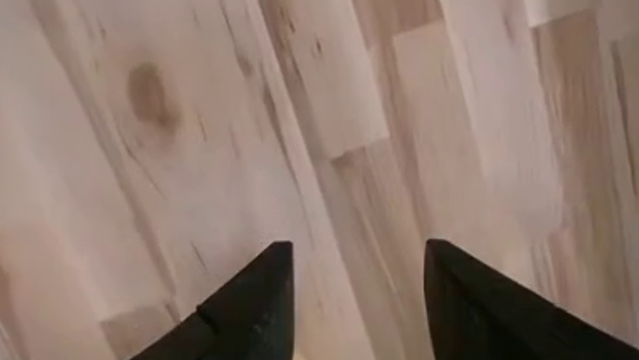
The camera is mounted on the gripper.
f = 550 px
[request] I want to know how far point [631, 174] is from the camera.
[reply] 320mm.
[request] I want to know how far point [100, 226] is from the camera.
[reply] 274mm.
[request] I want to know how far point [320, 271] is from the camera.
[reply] 300mm.
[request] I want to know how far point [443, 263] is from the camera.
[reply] 93mm.
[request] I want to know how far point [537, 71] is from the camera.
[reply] 295mm.
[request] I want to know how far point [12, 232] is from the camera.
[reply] 267mm.
